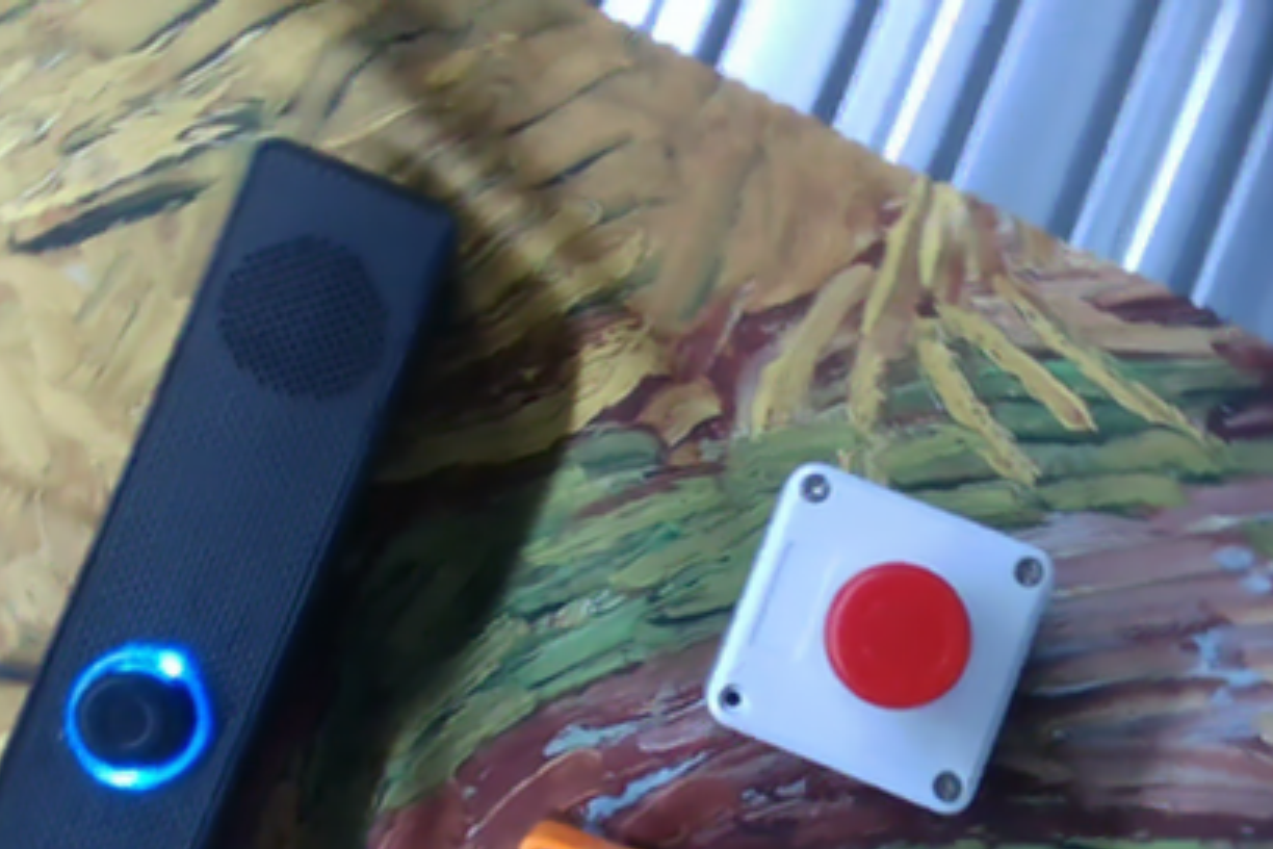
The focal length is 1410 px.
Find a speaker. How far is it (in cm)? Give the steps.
Position in the image: (241, 479)
Opposite edges: (59, 626), (263, 712)
Size in pixels = sqrt((263 - 59)^2 + (712 - 626)^2) = 221 px
Real size ≈ 5.7 cm
Depth = focal length * real size / size in pixels = 1410 * 5.7 / 221 = 36.4 cm
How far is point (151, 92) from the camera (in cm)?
43.3
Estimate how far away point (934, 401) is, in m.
0.42
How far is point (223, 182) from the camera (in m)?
0.43
